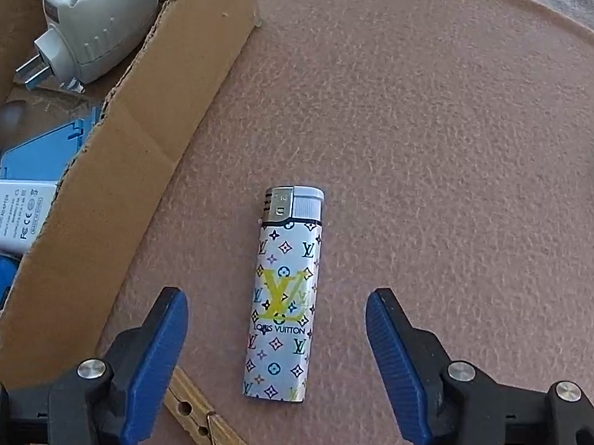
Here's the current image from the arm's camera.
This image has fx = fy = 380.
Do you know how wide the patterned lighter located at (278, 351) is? around 22mm
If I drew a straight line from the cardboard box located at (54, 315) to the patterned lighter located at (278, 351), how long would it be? around 79mm
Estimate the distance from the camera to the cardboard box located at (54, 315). around 111mm
